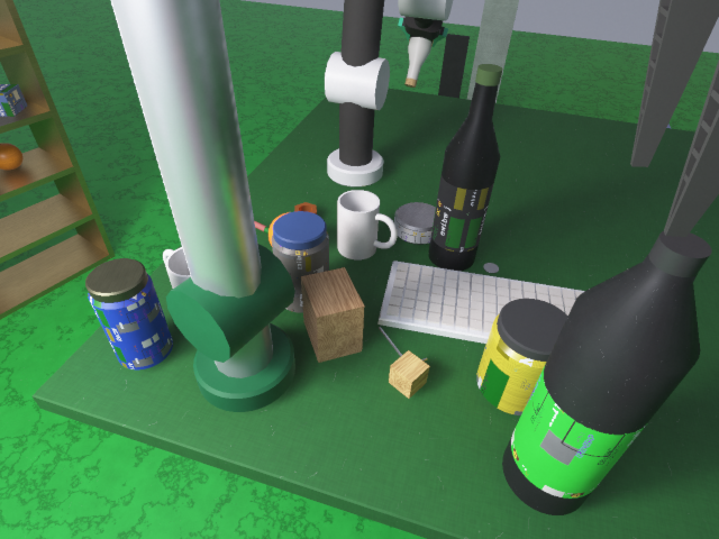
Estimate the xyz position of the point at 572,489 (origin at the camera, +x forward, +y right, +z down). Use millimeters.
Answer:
(432, 196, 202)

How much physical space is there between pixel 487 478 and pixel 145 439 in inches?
15.01

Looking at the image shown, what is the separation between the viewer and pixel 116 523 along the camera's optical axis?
103.2 cm

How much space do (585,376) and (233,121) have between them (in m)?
0.333

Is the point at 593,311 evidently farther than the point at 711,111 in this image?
Yes

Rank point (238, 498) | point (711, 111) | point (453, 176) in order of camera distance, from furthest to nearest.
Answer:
point (238, 498), point (453, 176), point (711, 111)

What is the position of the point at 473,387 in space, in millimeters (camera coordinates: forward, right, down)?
(583, 141, 147)

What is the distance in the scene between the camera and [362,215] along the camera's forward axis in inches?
27.77

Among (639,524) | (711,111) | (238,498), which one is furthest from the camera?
(238,498)

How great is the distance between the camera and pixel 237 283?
0.452 m

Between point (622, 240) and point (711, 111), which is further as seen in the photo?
point (622, 240)

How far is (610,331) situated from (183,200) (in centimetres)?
34.0

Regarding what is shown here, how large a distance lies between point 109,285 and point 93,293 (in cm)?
1.7

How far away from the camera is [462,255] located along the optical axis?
2.386ft

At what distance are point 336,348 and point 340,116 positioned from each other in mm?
477

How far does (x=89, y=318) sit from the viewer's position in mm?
1482

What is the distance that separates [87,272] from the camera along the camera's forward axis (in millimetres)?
1643

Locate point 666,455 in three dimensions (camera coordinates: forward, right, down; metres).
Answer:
(0.523, 0.342, 0.207)

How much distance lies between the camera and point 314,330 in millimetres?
587

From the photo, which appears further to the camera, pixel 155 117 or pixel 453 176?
pixel 453 176

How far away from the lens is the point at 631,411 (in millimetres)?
348

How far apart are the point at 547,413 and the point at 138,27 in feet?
1.391

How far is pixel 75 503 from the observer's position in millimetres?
1062
